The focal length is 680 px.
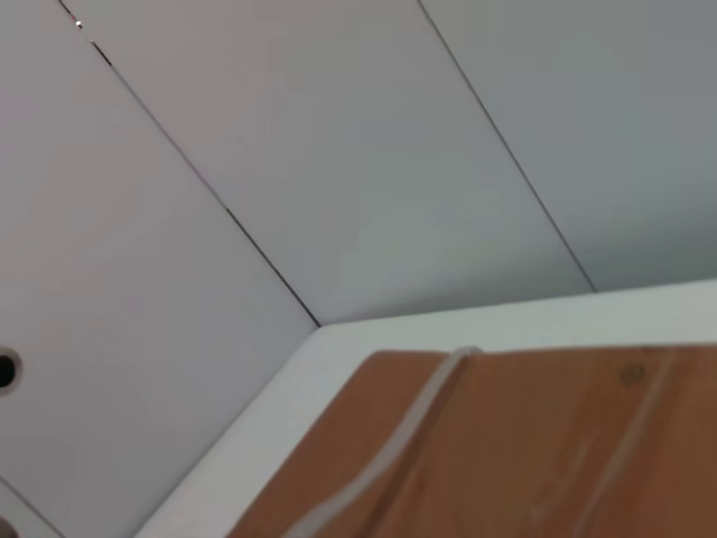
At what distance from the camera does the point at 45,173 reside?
0.82m

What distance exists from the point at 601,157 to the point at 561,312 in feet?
0.49

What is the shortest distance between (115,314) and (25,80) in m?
0.30

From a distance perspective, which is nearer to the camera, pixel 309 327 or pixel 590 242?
pixel 590 242

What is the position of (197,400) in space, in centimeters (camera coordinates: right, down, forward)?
(-22.7, 17.6, 91.9)

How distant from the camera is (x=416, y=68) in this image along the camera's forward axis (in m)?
0.69

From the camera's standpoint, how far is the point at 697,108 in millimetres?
555

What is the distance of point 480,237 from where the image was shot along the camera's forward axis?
77.6 centimetres

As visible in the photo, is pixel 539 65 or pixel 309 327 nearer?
pixel 539 65

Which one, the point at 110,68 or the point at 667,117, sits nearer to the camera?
the point at 667,117

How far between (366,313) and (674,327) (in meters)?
0.48

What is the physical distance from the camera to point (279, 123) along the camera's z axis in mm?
810

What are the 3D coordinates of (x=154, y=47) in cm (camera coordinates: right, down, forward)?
(-25.4, -26.7, 81.9)

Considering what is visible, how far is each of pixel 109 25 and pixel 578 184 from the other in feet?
1.90

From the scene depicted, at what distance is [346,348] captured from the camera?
0.91m

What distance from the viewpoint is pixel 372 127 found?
2.473 feet

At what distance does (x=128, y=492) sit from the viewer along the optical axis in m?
0.85

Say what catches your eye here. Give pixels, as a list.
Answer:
- box [538, 447]
